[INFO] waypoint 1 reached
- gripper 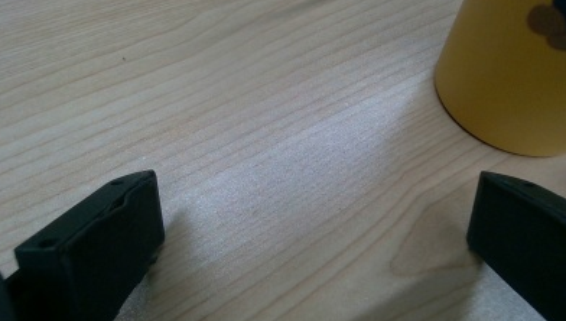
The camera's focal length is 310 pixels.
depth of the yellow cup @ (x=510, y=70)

~8.8 centimeters

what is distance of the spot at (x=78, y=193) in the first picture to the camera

~10.3 centimeters

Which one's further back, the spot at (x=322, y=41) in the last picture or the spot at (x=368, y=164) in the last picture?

the spot at (x=322, y=41) in the last picture

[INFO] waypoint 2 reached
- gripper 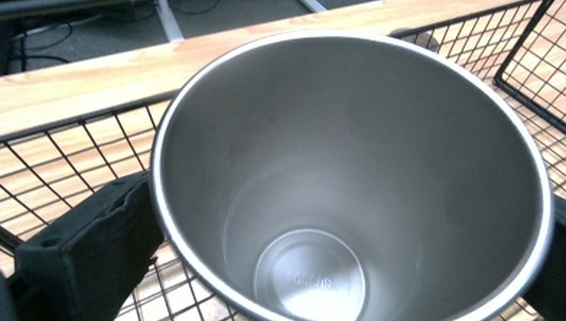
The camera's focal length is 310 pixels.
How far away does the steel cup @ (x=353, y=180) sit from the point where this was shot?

~13.2 centimeters

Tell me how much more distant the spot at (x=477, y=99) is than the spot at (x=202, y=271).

~3.1 centimeters

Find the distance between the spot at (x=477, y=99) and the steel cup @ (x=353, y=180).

~5.9 centimeters

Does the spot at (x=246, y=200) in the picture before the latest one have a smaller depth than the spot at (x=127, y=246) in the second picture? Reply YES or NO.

NO

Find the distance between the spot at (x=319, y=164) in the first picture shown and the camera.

~10.9 centimeters

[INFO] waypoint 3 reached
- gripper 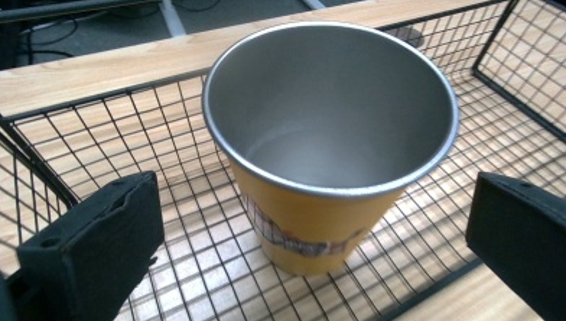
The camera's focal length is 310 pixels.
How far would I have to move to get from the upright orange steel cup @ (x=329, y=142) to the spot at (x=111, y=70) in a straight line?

~22.6 centimeters

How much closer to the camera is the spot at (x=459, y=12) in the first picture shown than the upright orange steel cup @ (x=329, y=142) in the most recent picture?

7.0 centimeters

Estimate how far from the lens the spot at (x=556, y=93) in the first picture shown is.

~8.5 centimeters

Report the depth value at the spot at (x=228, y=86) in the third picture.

~12.2 centimeters

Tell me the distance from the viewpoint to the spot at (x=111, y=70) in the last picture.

~28.6 centimeters

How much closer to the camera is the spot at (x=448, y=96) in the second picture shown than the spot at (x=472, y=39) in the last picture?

26.2 centimeters

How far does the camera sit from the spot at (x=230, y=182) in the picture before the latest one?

~11.3 centimeters

